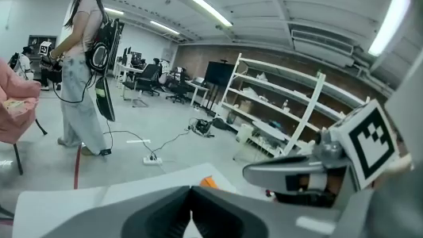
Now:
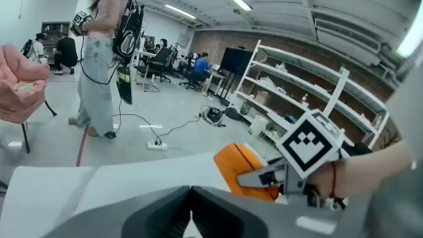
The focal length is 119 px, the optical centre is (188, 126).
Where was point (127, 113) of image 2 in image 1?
[118, 130]
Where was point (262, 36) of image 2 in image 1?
[242, 49]
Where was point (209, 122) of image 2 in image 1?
[198, 134]
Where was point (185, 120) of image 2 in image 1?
[176, 134]
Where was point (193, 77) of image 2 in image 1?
[178, 90]
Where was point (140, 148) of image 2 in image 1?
[136, 164]
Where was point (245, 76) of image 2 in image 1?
[229, 87]
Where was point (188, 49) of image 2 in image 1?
[172, 63]
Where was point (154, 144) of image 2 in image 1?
[149, 160]
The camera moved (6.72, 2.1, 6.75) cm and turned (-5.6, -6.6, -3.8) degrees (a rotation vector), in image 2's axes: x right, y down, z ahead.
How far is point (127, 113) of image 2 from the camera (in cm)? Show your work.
Same point in image 1: (118, 130)
Lens distortion: too large to triangulate
Depth ≈ 151.7 cm
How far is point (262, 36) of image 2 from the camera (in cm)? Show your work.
Same point in image 1: (242, 49)
Lens distortion: too large to triangulate
Depth ≈ 269.6 cm
